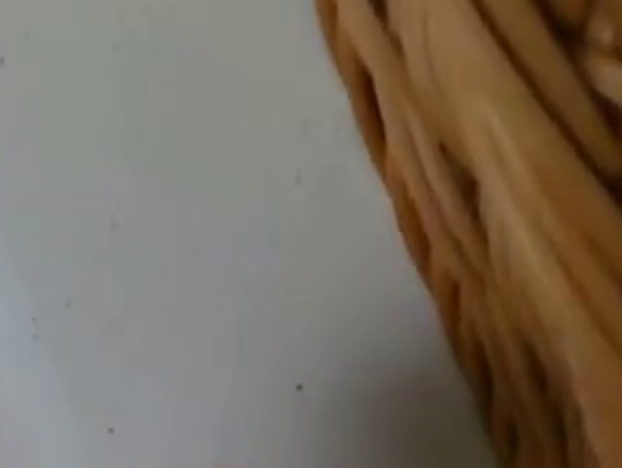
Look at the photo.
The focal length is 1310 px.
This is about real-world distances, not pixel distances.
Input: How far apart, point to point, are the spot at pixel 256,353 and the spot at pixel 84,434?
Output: 25 millimeters
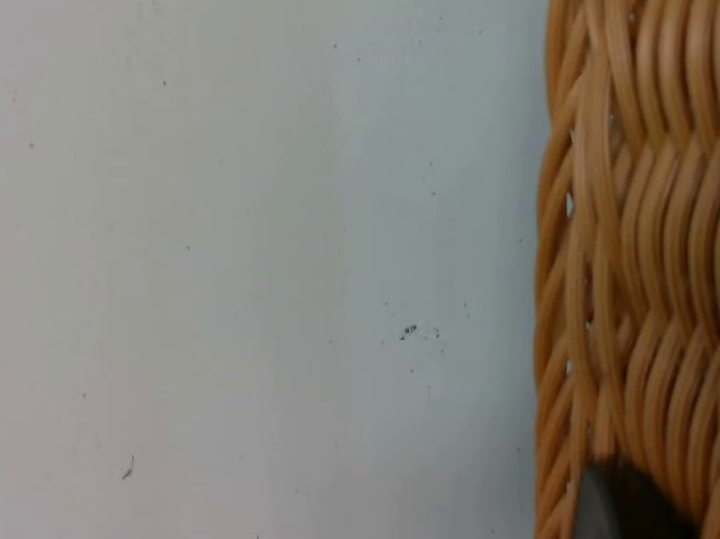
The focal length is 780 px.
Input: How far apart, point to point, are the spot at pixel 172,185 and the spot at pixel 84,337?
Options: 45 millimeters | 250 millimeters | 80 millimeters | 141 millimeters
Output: 45 millimeters
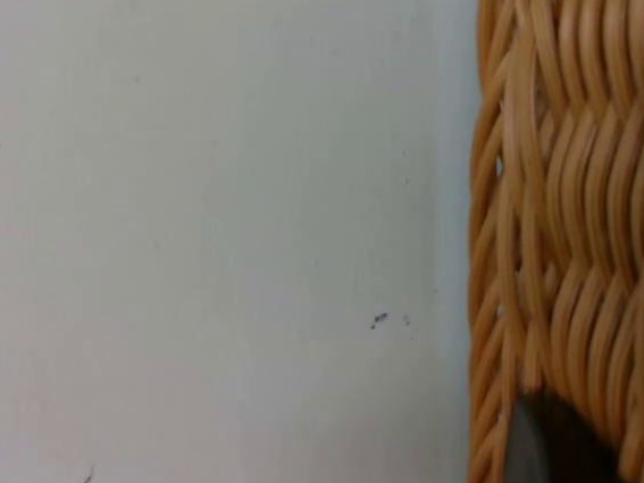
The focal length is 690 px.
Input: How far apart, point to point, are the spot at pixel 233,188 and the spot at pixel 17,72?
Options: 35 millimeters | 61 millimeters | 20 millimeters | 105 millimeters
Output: 61 millimeters
